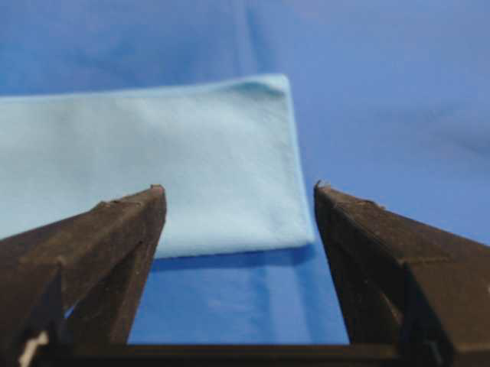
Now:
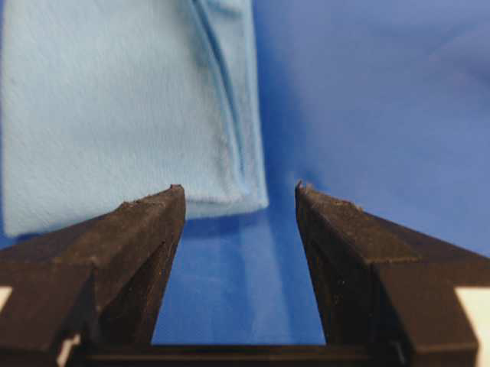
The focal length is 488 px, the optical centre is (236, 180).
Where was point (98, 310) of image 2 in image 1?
on the gripper
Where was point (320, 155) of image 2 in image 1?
hidden
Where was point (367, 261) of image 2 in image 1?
on the gripper
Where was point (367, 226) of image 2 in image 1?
on the gripper
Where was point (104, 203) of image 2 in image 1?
hidden
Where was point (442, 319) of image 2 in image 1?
on the gripper
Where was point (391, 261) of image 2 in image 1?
on the gripper
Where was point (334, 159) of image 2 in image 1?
hidden
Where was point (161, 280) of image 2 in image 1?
on the gripper
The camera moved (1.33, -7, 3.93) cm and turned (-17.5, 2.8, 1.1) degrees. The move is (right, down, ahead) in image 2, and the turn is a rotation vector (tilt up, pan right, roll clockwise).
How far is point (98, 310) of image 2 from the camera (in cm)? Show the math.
Same point in image 1: it moves with the camera, so can't triangulate
Depth by eye ≈ 9.2 cm
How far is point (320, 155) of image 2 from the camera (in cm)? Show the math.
Same point in image 1: hidden, so can't triangulate
Depth by eye ≈ 27.5 cm
